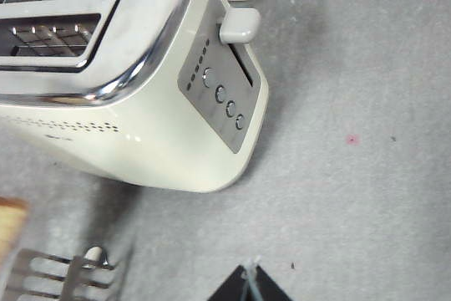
**Question:** When the toaster at (144,92) and the button at (220,92) are slid together sideways, which edge of the toaster at (144,92) makes contact, right or left?
a: right b: left
**Answer:** a

**Question:** If the button at (220,92) had been mistakenly moved to exactly where the toaster at (144,92) is, which way would it need to go back in the image, left or right?
a: left b: right
**Answer:** b

